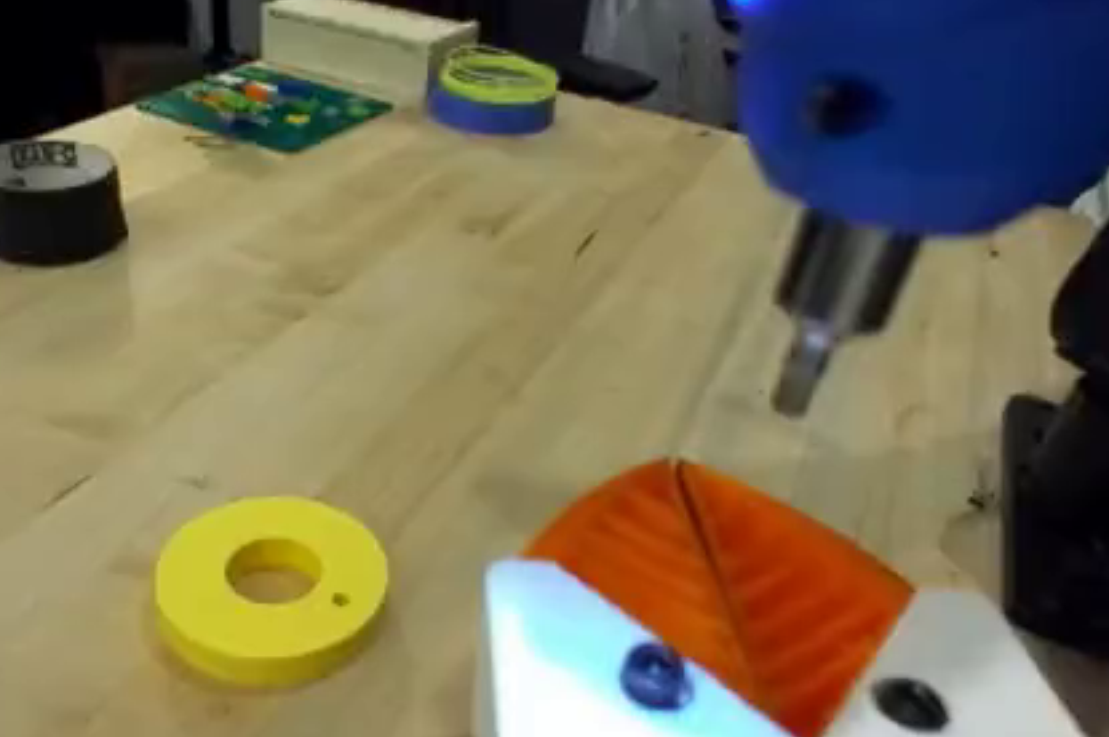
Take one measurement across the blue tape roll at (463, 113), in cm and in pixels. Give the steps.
Physical size: about 11.1 cm
Opposite edges: (427, 105), (552, 119)
Apparent size = sqrt((552 - 427)^2 + (119 - 105)^2) = 126 px
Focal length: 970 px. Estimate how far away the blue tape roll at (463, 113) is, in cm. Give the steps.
Depth = focal length * physical size / apparent size = 970 * 11.1 / 126 = 85.5 cm
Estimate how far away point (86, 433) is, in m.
0.452
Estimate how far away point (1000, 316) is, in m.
0.659
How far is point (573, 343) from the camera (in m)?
0.569
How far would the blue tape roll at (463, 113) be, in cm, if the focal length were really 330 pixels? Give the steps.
Depth = focal length * physical size / apparent size = 330 * 11.1 / 126 = 29.1 cm
